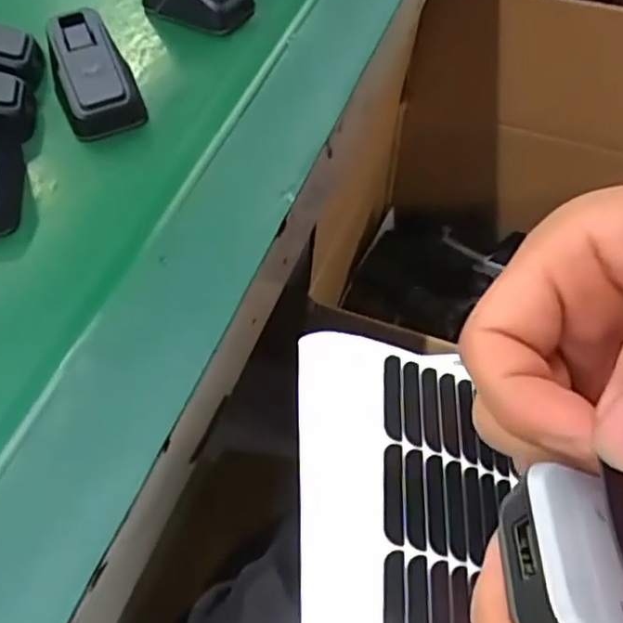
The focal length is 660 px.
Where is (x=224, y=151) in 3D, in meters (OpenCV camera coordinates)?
(-0.046, -0.084, 0.348)

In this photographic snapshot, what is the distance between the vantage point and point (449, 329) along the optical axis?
0.92 m

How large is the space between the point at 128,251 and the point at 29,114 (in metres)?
0.12

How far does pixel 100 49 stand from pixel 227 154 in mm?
99

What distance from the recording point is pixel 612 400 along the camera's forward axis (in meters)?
0.15

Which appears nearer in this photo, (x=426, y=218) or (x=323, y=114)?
(x=323, y=114)

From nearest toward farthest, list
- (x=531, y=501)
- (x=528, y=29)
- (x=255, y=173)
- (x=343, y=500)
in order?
(x=531, y=501), (x=343, y=500), (x=255, y=173), (x=528, y=29)

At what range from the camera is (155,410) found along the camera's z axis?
0.27 metres

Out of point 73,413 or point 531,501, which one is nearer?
point 531,501

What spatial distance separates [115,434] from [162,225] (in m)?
0.11

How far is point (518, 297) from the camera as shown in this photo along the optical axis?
0.556 feet

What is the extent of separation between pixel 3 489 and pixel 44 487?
1.6cm

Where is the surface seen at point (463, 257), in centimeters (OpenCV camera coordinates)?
(21.9, -7.8, 95.8)

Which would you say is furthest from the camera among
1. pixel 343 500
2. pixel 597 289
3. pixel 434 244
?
pixel 434 244

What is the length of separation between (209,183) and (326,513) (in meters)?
0.18

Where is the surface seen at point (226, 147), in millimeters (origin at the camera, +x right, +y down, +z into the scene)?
(-46, -87, 350)

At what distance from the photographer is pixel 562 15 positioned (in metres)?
0.68

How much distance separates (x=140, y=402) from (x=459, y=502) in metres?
0.13

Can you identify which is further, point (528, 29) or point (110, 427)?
point (528, 29)

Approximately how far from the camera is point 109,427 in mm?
264

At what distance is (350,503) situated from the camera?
23.7 cm

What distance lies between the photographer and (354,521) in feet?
0.77

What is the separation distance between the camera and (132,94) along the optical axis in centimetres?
36.3
